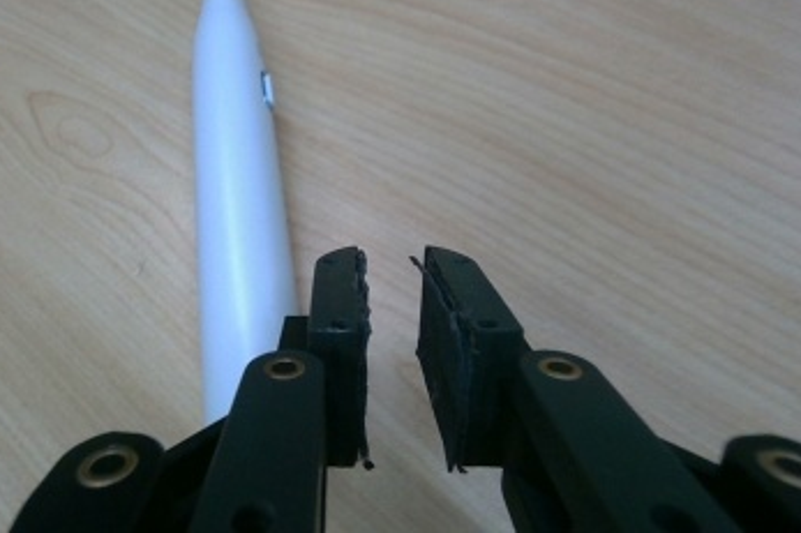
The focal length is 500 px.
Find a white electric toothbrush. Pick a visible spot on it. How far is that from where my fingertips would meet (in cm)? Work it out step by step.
Where the fingertips would meet: at (386, 294), depth: about 11.2 cm
White electric toothbrush: at (248, 298), depth: about 12.9 cm
Ahead = object depth - fingertip depth = 12.9 - 11.2 = 1.7 cm
Right of the fingertips: about -3.4 cm
Down from the fingertips: about 0.2 cm
Distance = sqrt(ahead^2 + right^2 + down^2) = sqrt(1.7^2 + (-3.4)^2 + 0.2^2) = 3.8 cm
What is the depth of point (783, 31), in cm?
17.4
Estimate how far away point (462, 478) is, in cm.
12.0
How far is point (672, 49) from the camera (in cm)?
17.4
